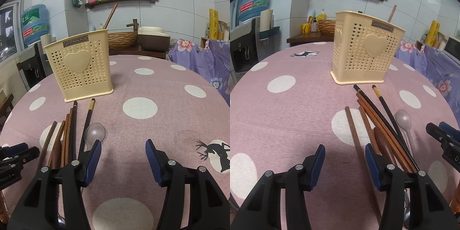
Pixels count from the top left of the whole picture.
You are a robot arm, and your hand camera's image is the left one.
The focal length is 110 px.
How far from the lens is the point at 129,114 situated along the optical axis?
0.209 m

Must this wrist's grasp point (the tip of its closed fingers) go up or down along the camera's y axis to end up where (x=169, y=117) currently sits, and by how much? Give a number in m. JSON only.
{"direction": "up", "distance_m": 0.030}

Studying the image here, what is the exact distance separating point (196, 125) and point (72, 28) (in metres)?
1.154

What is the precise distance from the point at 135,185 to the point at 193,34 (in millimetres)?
1377

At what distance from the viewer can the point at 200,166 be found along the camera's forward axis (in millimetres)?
58

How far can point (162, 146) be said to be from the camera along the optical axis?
15.0 centimetres

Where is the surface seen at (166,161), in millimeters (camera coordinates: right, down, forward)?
(41, 39, 76)

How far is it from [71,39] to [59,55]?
0.043 m

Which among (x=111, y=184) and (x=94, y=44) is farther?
(x=94, y=44)

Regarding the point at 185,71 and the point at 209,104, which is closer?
the point at 209,104

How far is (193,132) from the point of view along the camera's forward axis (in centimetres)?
15.5

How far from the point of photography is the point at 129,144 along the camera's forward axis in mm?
161

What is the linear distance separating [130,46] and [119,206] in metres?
0.939

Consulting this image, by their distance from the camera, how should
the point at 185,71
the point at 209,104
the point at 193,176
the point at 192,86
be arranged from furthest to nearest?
the point at 185,71 > the point at 192,86 > the point at 209,104 > the point at 193,176

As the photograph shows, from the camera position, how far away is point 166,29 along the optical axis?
773 mm

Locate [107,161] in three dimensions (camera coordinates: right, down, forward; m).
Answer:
(-0.012, 0.065, 0.146)

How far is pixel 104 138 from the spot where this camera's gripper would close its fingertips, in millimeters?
53

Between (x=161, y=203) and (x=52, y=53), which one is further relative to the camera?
(x=52, y=53)

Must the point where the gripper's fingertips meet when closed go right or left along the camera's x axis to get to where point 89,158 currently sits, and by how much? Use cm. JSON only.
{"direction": "left", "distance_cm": 3.3}

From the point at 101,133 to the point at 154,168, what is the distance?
0.356 ft

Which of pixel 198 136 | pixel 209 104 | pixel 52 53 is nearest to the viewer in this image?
pixel 198 136

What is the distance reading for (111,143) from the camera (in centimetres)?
16.6

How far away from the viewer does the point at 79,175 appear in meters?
0.068

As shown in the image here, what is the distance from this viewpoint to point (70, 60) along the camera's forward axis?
195mm

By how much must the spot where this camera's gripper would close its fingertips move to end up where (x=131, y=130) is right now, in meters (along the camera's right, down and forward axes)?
(0.015, -0.010, 0.052)

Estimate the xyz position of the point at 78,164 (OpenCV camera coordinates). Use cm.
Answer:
(-2.9, 3.8, 7.5)

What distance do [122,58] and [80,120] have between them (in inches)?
17.45
